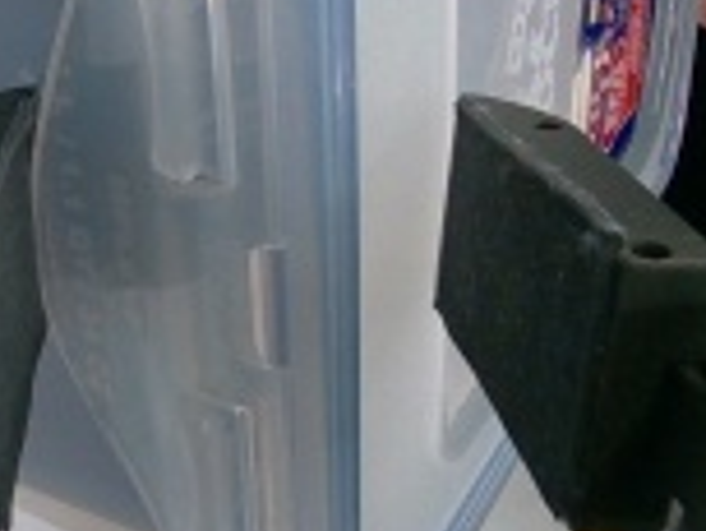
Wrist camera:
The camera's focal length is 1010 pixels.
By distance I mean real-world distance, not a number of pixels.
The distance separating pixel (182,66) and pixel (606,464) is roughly 5.5 centimeters.
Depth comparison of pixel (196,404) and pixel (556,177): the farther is pixel (196,404).
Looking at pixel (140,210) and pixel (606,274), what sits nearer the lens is pixel (606,274).
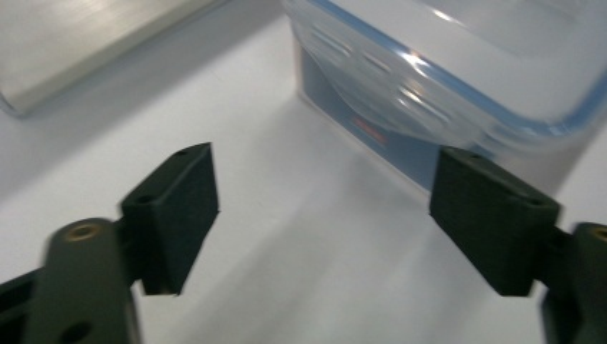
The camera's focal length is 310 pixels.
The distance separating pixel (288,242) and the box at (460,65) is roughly 15.5 centimeters.
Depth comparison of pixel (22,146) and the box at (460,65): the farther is the box at (460,65).
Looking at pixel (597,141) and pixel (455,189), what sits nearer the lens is pixel (455,189).
